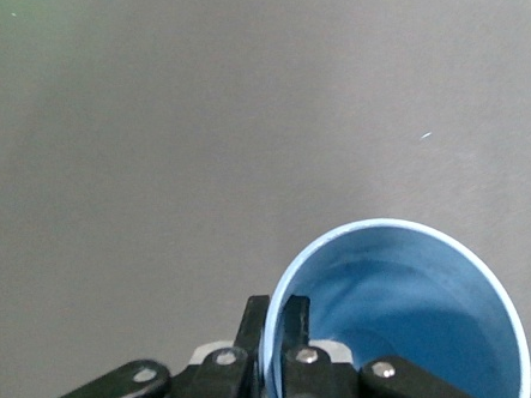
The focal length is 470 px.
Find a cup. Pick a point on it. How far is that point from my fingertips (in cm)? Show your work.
Where the fingertips would meet: at (280, 345), depth ≈ 16.4 cm
Cup: at (394, 287), depth ≈ 18.3 cm
Ahead = object depth − fingertip depth = 18.3 − 16.4 = 1.9 cm
Right of the fingertips ≈ 4.4 cm
Down from the fingertips ≈ -1.6 cm
Straight-line distance = √(ahead² + right² + down²) = √(1.9² + 4.4² + (-1.6)²) = 5.1 cm
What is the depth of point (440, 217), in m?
0.309
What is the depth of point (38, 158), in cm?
32.5
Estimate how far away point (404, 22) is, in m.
0.383
